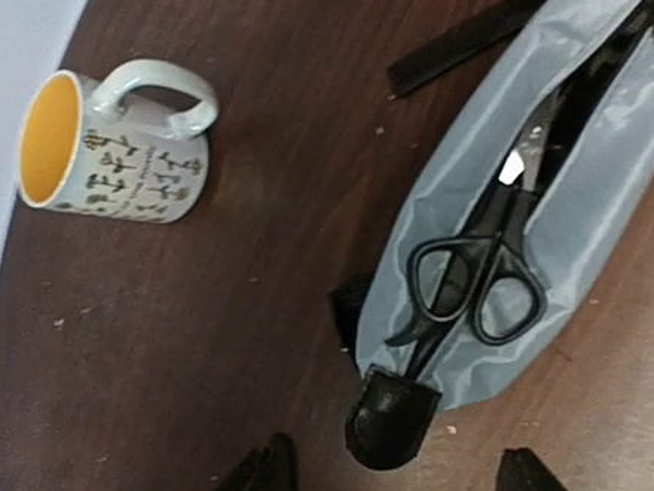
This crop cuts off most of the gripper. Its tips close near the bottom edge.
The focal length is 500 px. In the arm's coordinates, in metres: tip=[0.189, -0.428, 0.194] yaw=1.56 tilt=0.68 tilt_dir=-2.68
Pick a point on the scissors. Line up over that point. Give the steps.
Scissors: at (483, 255)
Where the gripper would land: (473, 397)
Gap right in the picture ~ 0.005 m
Gap up in the picture ~ 0.052 m
Picture right, in the arm's axes = (cos(yaw), sin(yaw)) = (cos(1.56), sin(1.56)) = (0.011, 1.000)
Picture up, in the arm's axes = (-sin(yaw), cos(yaw)) = (-1.000, 0.011)
Move = gap right * picture right + gap up * picture up = 0.005 * (0.011, 1.000) + 0.052 * (-1.000, 0.011) = (-0.052, 0.006) m
Target = tip + move = (0.189, -0.428) + (-0.052, 0.006) = (0.137, -0.422) m
Length of the move = sqrt((-0.052)**2 + 0.006**2) = 0.052 m
Lined up to begin with (within 0.02 m)? 0.052 >= 0.02, so no
